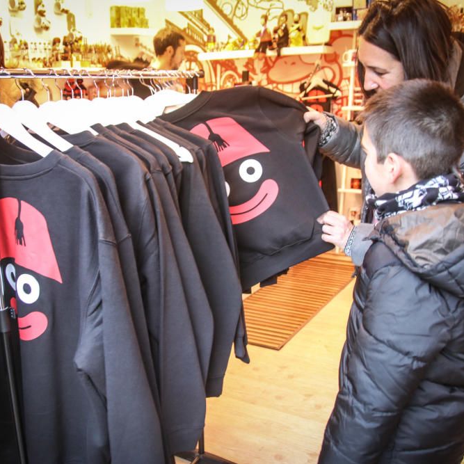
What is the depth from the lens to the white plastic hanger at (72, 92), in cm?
139.8
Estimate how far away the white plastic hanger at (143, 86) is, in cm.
153.5
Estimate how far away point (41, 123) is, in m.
1.31
